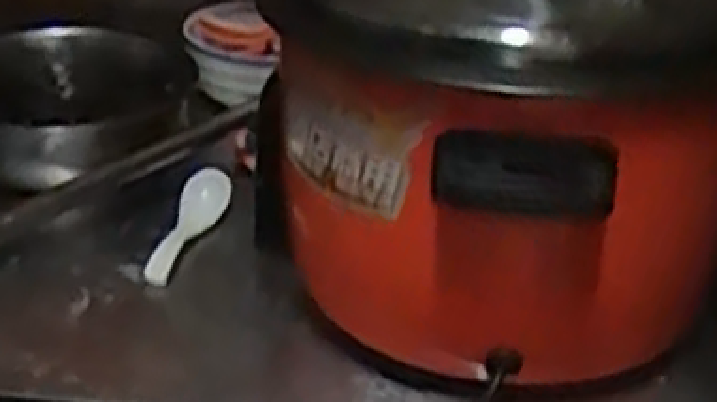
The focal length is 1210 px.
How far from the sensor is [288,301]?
33.66 inches

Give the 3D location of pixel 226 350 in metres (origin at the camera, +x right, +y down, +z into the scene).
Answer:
(-0.090, 0.102, 0.825)

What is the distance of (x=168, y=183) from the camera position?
1002mm

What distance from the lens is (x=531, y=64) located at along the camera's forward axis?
66.5 centimetres

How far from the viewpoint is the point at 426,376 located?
790 millimetres

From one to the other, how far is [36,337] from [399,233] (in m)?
0.273

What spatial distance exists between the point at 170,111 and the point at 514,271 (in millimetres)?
489

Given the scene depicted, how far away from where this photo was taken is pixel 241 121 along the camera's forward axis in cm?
104.7

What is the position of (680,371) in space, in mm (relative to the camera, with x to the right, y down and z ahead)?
(216, 114, 816)

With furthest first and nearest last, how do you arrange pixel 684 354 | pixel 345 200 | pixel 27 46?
pixel 27 46
pixel 684 354
pixel 345 200

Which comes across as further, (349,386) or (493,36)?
(349,386)

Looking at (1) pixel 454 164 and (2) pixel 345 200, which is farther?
(2) pixel 345 200

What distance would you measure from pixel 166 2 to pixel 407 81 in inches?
24.75

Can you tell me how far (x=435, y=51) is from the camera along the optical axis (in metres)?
0.663

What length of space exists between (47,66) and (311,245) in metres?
0.384

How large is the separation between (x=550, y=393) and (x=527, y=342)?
5.9cm

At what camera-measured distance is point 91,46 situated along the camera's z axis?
1.090m

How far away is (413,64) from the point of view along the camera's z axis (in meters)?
0.670

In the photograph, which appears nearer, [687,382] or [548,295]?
[548,295]

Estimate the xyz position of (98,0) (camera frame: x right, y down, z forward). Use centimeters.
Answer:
(-28.8, -22.3, 134.6)

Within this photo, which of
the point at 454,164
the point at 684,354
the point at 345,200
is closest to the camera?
the point at 454,164

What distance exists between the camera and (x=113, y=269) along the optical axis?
0.893m

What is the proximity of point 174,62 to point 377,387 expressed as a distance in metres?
0.405
